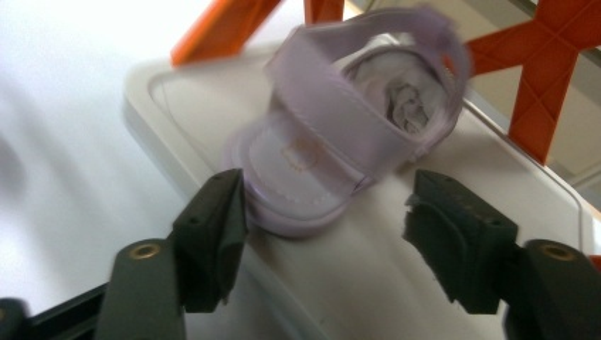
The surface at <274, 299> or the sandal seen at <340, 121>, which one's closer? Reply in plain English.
Between the sandal seen at <340, 121> and the surface at <274, 299>, the one that comes first in depth is the sandal seen at <340, 121>.

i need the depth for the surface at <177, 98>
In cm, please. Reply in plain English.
The camera is separated from the surface at <177, 98> by 14.2cm.

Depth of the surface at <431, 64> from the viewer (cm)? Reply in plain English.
The camera is separated from the surface at <431, 64> by 15.6cm.

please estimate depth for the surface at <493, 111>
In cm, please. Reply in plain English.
Relative to the camera, the surface at <493, 111> sits at a depth of 136.5cm.

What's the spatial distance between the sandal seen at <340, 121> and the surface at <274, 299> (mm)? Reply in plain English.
From the sandal seen at <340, 121> to the surface at <274, 299> it is 68mm.

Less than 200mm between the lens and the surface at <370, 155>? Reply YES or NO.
YES

